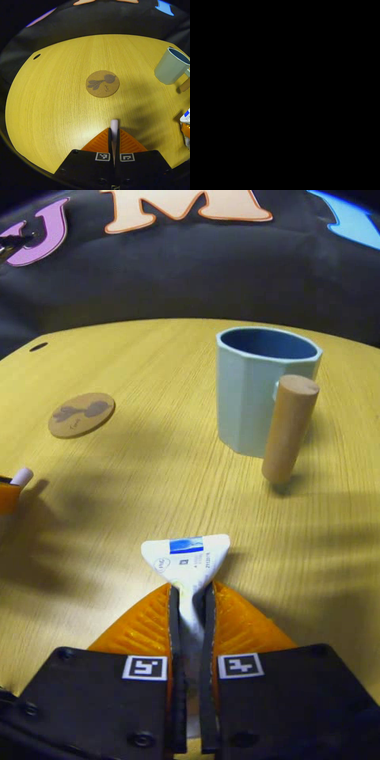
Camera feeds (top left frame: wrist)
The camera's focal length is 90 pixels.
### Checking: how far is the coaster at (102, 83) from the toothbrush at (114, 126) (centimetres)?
Around 12.2 centimeters.

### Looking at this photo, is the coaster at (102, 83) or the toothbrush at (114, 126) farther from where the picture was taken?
The coaster.

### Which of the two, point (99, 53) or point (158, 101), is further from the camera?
Point (99, 53).

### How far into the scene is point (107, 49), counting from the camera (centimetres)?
Around 28.7 centimeters.

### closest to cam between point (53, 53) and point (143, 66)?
Point (143, 66).

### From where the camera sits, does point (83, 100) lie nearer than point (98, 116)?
No.

